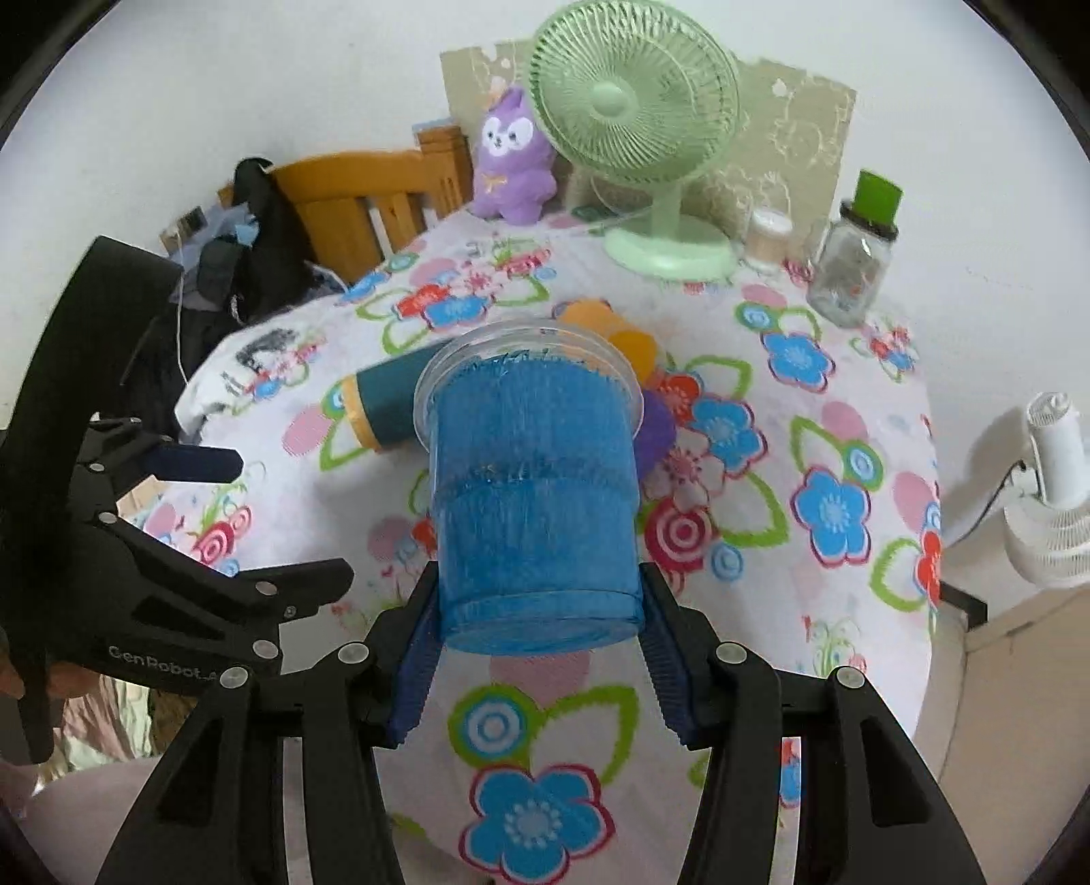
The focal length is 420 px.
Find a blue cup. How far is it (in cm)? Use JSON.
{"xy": [528, 416], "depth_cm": 10.4}
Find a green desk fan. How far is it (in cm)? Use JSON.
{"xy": [641, 111], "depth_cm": 25.7}
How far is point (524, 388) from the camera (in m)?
0.107
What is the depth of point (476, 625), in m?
0.090
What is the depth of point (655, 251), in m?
0.440
